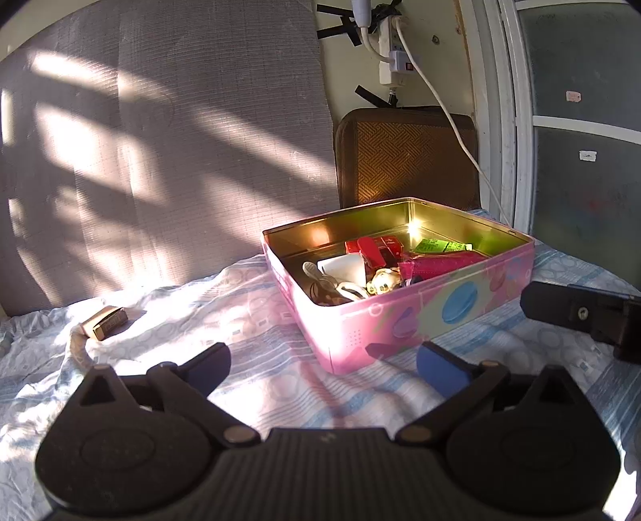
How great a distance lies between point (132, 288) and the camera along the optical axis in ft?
1.537

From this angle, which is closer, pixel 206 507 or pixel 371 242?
pixel 206 507

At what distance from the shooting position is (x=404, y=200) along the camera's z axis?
0.572m

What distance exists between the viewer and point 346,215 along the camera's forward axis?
1.795 feet

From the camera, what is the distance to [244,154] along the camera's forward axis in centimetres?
46.0

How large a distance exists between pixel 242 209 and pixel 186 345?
0.264 metres

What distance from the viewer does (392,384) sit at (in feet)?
0.798

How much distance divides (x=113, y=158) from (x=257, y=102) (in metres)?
0.262

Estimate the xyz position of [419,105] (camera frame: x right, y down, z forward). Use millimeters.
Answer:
(193, -360, 534)

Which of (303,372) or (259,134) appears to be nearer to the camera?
(303,372)

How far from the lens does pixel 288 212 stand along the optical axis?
0.530 meters

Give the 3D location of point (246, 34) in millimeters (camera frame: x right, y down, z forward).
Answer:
(-138, -411, 369)

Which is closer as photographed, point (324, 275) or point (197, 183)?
point (324, 275)

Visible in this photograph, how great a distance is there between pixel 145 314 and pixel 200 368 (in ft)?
1.266

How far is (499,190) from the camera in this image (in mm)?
641

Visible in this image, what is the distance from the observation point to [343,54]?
0.444 metres

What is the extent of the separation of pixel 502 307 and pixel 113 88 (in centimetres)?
66.1
